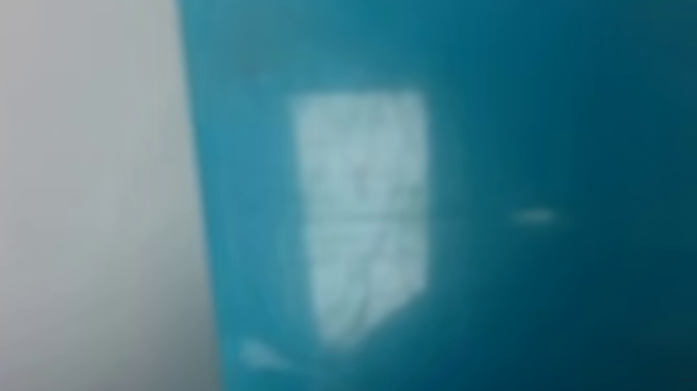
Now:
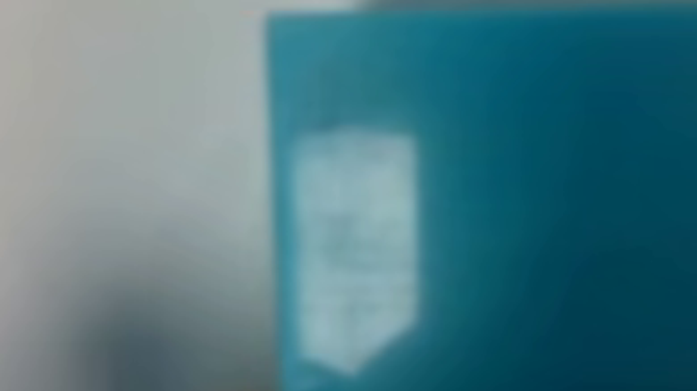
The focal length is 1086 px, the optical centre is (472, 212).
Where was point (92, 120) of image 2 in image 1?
[65, 63]
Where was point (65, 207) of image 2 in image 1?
[43, 154]
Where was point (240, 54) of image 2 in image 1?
out of view
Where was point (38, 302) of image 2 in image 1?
[23, 250]
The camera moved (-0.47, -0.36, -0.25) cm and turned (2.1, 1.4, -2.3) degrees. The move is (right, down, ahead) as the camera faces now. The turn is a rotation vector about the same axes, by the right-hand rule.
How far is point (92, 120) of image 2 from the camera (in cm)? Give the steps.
Same point in image 1: (65, 63)
Lens distortion: small
Without the rotation = (65, 63) rotated by (-2.1, -1.4, 2.3) degrees = (42, 85)
Parallax in x = 42 − 92 = -50 px
Pixels from centre = 42 − 472 = -430 px
Depth = (focal length × move right − pixels from centre × move ahead) ÷ parallax = (1086 × (-0.47) − (-430) × (-0.25)) ÷ (-50) = (-510.42 − 107.5) ÷ (-50) = -617.92 ÷ (-50) = 12.4 cm
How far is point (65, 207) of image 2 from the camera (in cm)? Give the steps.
Same point in image 1: (43, 154)
Lens distortion: small
Without the rotation = (43, 154) rotated by (-2.1, -1.4, 2.3) degrees = (15, 176)
Parallax in x = 15 − 65 = -50 px
Pixels from centre = 15 − 472 = -457 px
Depth = (focal length × move right − pixels from centre × move ahead) ÷ parallax = (1086 × (-0.47) − (-457) × (-0.25)) ÷ (-50) = (-510.42 − 114.25) ÷ (-50) = -624.67 ÷ (-50) = 12.5 cm
